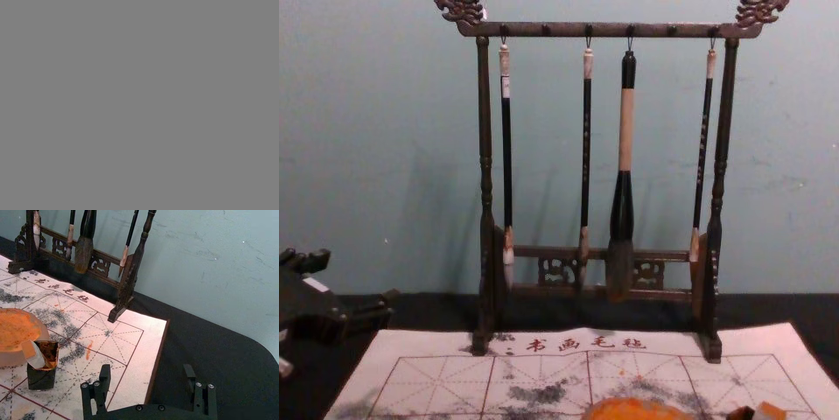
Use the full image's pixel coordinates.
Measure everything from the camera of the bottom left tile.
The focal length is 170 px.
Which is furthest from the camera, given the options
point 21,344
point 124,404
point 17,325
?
point 17,325

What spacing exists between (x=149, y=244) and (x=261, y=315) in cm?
33.5

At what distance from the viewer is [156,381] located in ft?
0.824

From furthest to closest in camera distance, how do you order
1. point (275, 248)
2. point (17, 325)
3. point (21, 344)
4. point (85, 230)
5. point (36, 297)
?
point (275, 248) > point (36, 297) > point (85, 230) > point (17, 325) > point (21, 344)

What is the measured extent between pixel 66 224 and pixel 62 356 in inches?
15.17

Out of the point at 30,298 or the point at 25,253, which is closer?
the point at 30,298

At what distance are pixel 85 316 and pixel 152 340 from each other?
0.133 meters

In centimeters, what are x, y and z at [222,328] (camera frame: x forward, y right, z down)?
(45.3, 22.3, 3.6)

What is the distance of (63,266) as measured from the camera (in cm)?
47.2

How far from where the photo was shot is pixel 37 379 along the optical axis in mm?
179

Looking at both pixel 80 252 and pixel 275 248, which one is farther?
pixel 275 248

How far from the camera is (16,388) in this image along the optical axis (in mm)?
188

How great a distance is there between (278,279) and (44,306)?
500 millimetres

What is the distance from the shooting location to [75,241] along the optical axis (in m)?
0.345

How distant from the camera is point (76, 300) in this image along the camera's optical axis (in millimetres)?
355

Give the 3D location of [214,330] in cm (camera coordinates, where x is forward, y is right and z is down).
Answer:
(43.3, 19.2, 3.8)

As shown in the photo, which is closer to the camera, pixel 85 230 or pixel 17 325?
pixel 17 325

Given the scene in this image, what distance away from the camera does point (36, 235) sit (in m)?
0.357

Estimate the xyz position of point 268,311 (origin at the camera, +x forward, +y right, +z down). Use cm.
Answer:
(42.4, 32.5, -0.9)

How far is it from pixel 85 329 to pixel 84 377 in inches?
3.71

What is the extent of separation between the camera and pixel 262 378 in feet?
1.081

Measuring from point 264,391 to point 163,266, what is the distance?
13.16 inches

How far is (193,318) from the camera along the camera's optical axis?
0.450 m
